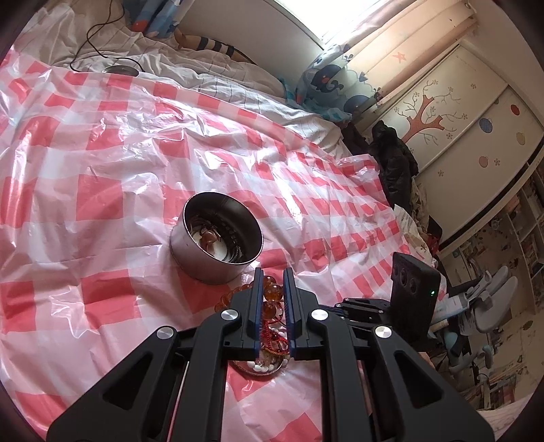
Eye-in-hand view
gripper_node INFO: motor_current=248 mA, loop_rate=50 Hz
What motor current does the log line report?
248 mA
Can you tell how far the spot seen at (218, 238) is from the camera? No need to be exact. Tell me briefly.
Estimated at 25cm.
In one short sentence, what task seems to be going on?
The gripper seems to be moving beaded jewellery into or out of a metal container.
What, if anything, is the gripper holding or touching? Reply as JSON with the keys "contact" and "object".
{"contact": true, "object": "beaded jewellery with reddish-brown beads"}
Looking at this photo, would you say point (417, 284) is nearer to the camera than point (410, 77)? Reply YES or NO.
YES
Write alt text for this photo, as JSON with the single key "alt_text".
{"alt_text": "Wide-angle view of a black gripper over a bed with a pink and white checked cover, with a round metal container and beaded jewellery in front of it."}
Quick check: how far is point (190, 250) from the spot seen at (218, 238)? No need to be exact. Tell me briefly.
~6cm
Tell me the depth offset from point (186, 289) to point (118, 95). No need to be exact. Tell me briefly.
The gap is 7cm.
